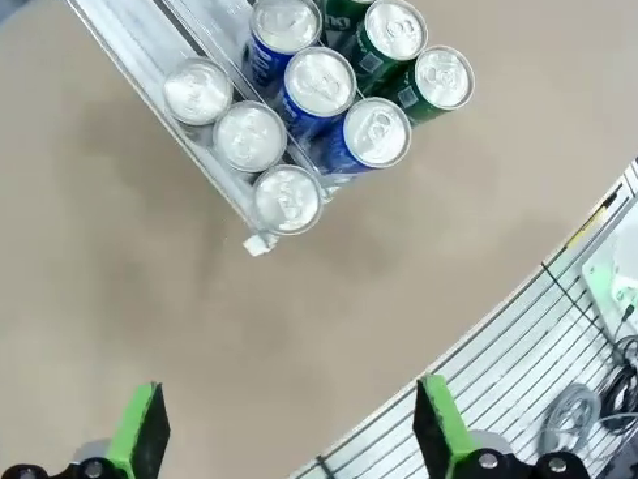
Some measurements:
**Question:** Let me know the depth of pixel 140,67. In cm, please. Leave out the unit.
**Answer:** 42.6

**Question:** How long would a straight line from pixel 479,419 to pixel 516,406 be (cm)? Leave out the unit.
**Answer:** 7.0

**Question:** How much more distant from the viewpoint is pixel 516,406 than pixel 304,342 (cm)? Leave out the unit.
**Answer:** 20.4

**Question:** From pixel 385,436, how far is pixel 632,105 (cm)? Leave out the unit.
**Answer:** 60.1

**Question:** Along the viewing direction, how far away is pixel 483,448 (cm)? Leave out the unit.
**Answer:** 10.6

